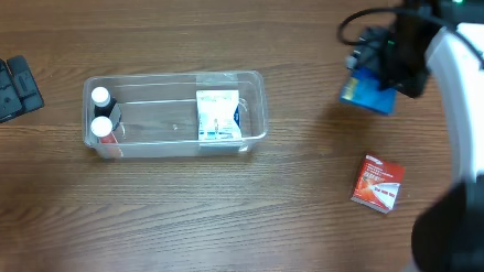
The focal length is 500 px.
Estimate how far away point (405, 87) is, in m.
0.73
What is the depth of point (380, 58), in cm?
71.7
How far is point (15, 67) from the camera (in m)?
0.60
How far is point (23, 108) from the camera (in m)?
0.58
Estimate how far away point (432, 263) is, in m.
0.49
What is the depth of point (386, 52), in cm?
69.8
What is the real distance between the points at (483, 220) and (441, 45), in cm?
19.5
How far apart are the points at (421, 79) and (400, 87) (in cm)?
3.0
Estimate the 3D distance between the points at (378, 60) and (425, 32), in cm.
15.5
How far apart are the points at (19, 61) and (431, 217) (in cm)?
48.2
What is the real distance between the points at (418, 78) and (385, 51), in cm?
7.0
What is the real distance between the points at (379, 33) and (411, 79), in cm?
8.1
